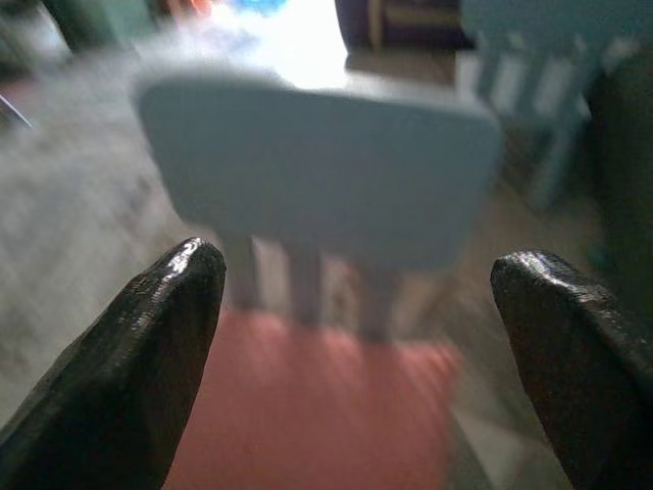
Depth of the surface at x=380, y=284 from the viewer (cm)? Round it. Looks like 45 cm.
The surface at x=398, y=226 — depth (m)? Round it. Roughly 0.40 m from the viewpoint.
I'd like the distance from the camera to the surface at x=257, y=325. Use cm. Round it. Roughly 50 cm from the viewpoint.
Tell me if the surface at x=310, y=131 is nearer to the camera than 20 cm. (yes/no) no
